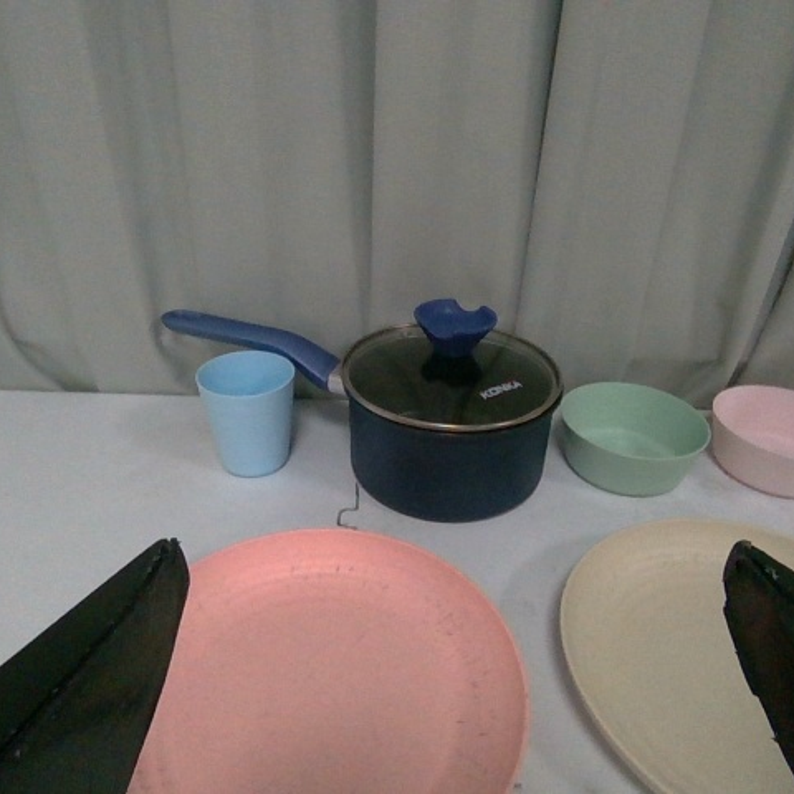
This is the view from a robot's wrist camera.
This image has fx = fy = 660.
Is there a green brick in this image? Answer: No.
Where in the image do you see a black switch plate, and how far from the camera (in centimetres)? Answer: Not in frame.
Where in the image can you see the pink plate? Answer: (333, 670)
